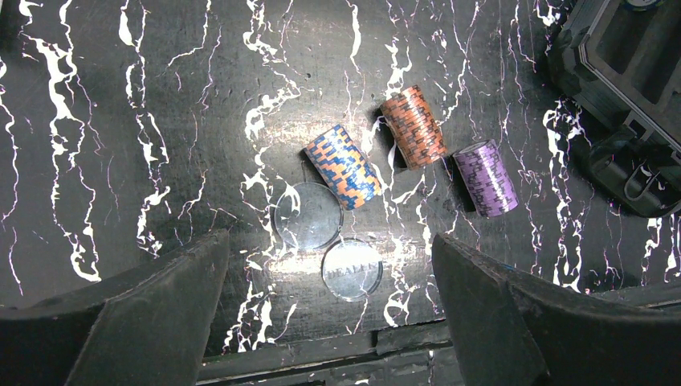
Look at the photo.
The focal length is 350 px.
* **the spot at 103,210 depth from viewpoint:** 0.282m
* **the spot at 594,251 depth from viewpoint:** 0.405m
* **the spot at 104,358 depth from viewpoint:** 0.069m
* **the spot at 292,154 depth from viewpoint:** 0.318m
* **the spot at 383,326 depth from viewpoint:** 0.344m
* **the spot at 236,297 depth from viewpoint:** 0.309m
